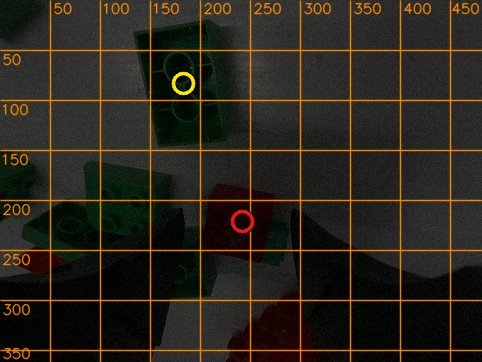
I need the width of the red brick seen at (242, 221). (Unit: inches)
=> 1.2
